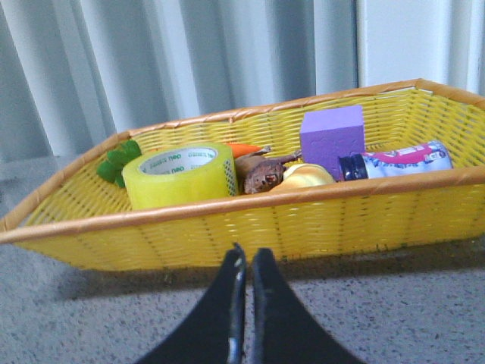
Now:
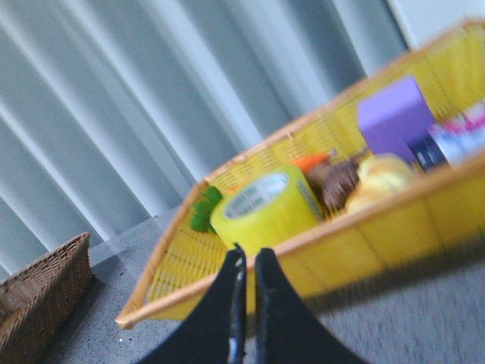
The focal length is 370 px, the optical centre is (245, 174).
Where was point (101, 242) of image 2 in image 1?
out of view
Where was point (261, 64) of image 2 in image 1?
[225, 46]
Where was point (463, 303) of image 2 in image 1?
[343, 309]
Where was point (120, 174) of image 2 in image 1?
[34, 97]
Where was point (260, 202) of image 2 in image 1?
[180, 170]
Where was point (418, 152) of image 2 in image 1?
[346, 168]
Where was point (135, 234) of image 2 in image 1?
[27, 167]
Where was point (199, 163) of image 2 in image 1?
[127, 118]
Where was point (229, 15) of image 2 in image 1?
out of view
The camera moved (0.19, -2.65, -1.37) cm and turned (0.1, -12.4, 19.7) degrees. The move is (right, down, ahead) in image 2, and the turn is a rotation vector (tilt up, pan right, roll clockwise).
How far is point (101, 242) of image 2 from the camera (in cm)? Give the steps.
Match in image 1: out of view, so can't triangulate
Estimated depth: about 83.9 cm
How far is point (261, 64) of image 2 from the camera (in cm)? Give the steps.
Match in image 1: (225, 46)
Lens distortion: small
With the camera's turn undone = (225, 46) rotated by (-0.1, 12.4, -19.7) degrees = (262, 47)
Shift in y = 47 - 64 = -17 px
Pixels from centre = 47 - 174 = -127 px
Depth = (focal length * move down - pixels from centre * move ahead) / shift = (370 * (-2.65) - (-127) * (-1.37)) / (-17) = (-980.5 - 173.99) / (-17) = -1154.49 / (-17) = 67.9 cm
